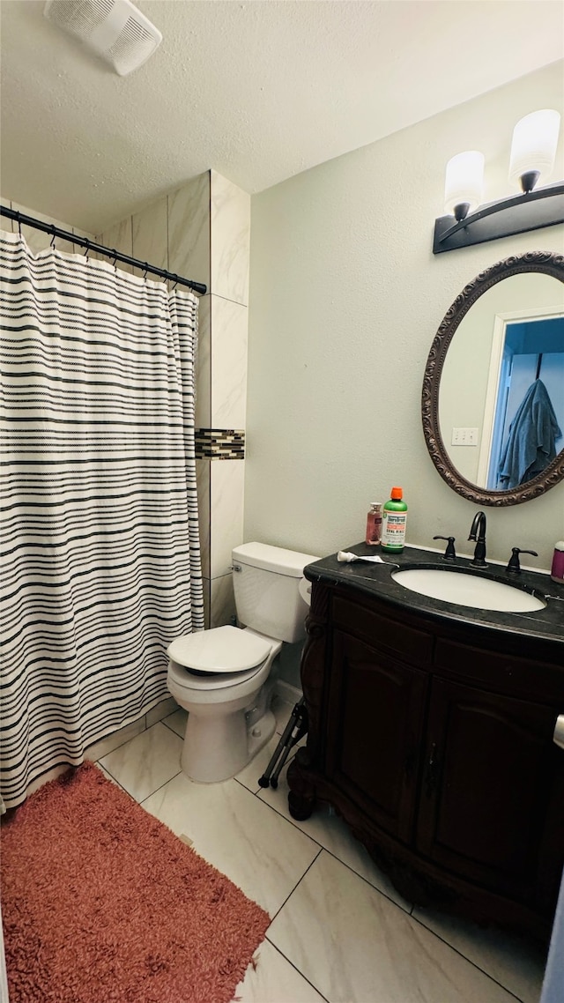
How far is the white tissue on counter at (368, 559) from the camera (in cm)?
121.2
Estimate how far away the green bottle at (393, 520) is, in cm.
130.3
